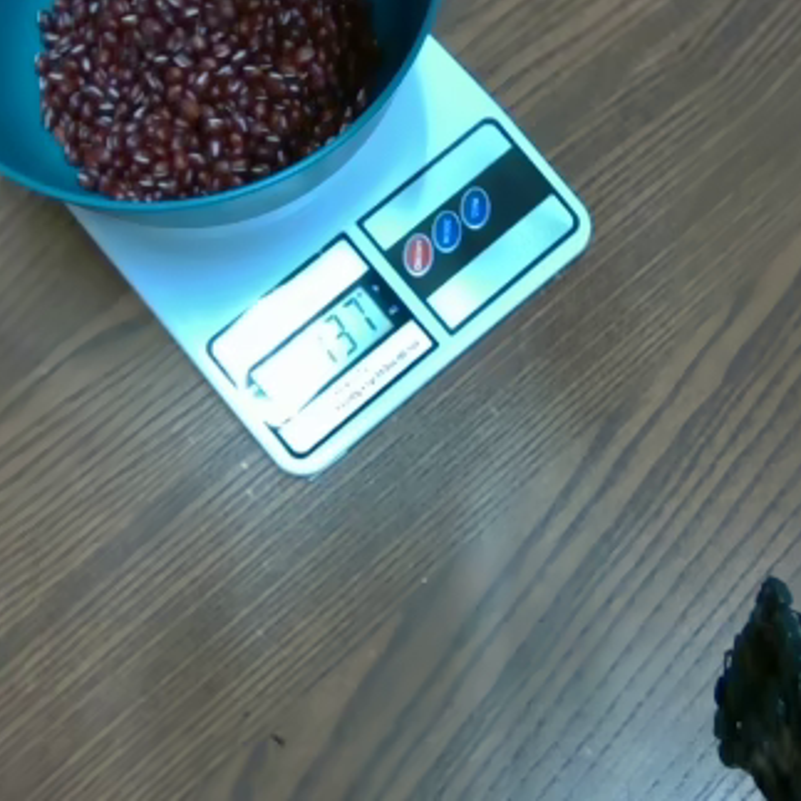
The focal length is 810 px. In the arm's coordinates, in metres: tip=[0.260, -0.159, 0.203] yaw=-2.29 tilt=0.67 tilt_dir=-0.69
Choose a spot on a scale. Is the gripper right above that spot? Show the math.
Scale: pixel (519, 244)
Going straight down, the gripper lands at: (367, 566)
Error right in the image ≈ 0.057 m
Error up in the image ≈ 0.120 m
Image right, in the arm's axes = (cos(yaw), sin(yaw)) = (cos(-2.29), sin(-2.29)) = (-0.659, -0.752)
Image up, in the arm's axes = (-sin(yaw), cos(yaw)) = (0.752, -0.659)
Move = error right · image right + error up · image up = 0.057 · (-0.659, -0.752) + 0.120 · (0.752, -0.659) = (0.053, -0.122) m
New position = tip + move = (0.260, -0.159) + (0.053, -0.122) = (0.313, -0.281) m
Distance to move = √(0.053² + (-0.122)²) = 0.133 m
Lined up (within 0.02 m)? 0.133 ≥ 0.02, so no
